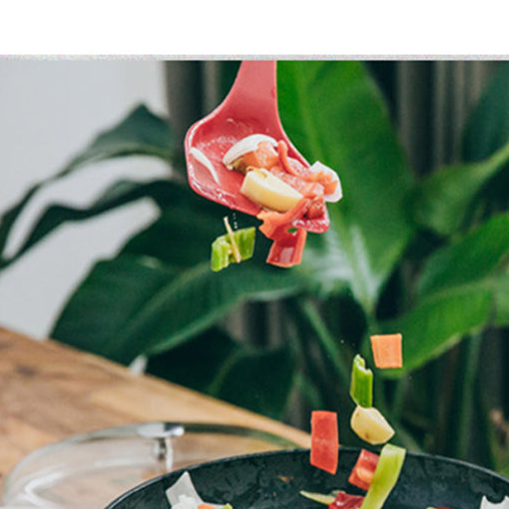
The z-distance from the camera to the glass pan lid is 108.5 centimeters.
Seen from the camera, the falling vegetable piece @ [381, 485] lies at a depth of 93.7 centimeters.
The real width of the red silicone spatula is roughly 8.2 centimeters.
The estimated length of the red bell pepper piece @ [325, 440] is 3.7 centimeters.
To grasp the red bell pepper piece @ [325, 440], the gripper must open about 1.7 centimeters.
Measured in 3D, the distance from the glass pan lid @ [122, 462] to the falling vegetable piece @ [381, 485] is 22.8 centimeters.
